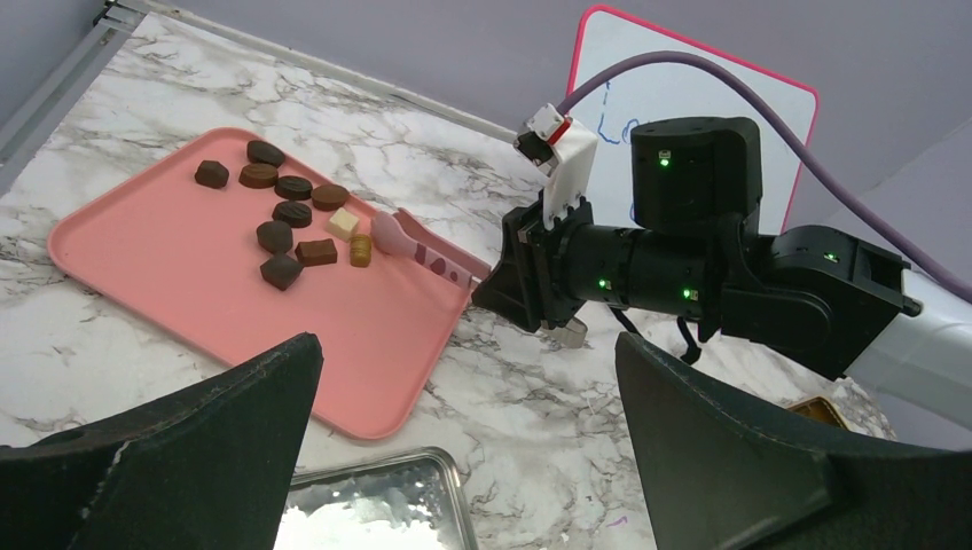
Q1. In which direction, left or right, would the brown square travel across the frame if it were taken away from the middle?
A1. left

Q2. To get the brown square out of the picture by the longest sideways route, do I slide it left or right?
A2. right

